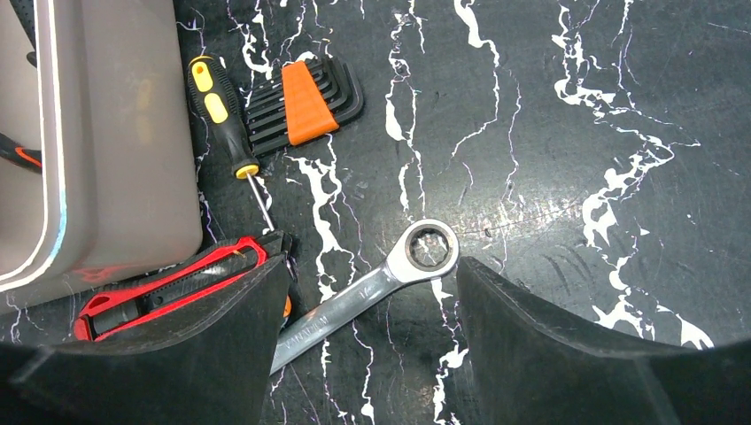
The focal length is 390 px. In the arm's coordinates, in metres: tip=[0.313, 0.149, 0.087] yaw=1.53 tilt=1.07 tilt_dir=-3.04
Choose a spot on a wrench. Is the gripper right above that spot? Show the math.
Wrench: pixel (390, 279)
Spot straight below the gripper: (400, 271)
Offset right in the picture ≈ -0.007 m
Offset up in the picture ≈ -0.004 m
Picture right, in the arm's axes = (cos(yaw), sin(yaw)) = (cos(1.53), sin(1.53)) = (0.041, 0.999)
Picture up, in the arm's axes = (-sin(yaw), cos(yaw)) = (-0.999, 0.041)
Move = offset right × picture right + offset up × picture up = -0.007 × (0.041, 0.999) + (-0.004) × (-0.999, 0.041) = (0.004, -0.007) m
Target = tip + move = (0.313, 0.149) + (0.004, -0.007) = (0.317, 0.142) m
Length of the move = √(0.004² + (-0.007)²) = 0.008 m
Lined up (within 0.02 m)? 0.008 < 0.02, so yes
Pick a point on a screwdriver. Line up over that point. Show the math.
Screwdriver: pixel (217, 111)
Spot straight below the gripper: (400, 271)
Offset right in the picture ≈ -0.110 m
Offset up in the picture ≈ 0.099 m
Picture right, in the arm's axes = (cos(yaw), sin(yaw)) = (cos(1.53), sin(1.53)) = (0.041, 0.999)
Picture up, in the arm's axes = (-sin(yaw), cos(yaw)) = (-0.999, 0.041)
Move = offset right × picture right + offset up × picture up = -0.110 × (0.041, 0.999) + 0.099 × (-0.999, 0.041) = (-0.103, -0.106) m
Target = tip + move = (0.313, 0.149) + (-0.103, -0.106) = (0.210, 0.043) m
Length of the move = √((-0.103)² + (-0.106)²) = 0.148 m
Lined up to begin with (within 0.02 m)? 0.148 ≥ 0.02, so no
